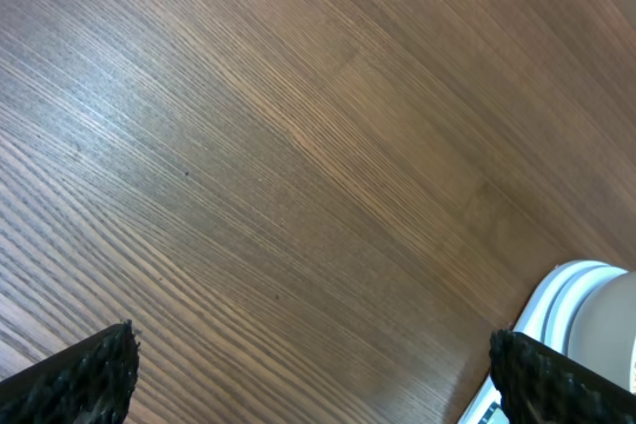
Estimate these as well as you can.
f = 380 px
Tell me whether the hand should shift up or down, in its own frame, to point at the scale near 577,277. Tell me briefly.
It's down in the gripper's frame.

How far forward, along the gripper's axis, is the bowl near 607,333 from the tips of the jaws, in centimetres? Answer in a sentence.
In the gripper's forward direction, the gap from the tips to the bowl near 607,333 measures 14.4cm.

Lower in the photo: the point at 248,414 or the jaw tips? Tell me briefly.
The point at 248,414 is lower in the photo.

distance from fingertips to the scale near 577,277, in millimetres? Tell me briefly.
Straight-line range from the fingertips to the scale near 577,277: 338mm.

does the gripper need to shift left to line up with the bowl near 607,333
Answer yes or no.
no

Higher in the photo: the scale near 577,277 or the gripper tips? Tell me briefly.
In the photo, the scale near 577,277 appears higher than the gripper tips.

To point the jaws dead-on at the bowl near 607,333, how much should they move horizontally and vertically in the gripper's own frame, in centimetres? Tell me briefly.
It's 21.3cm right and 13.3cm down in the gripper's frame.

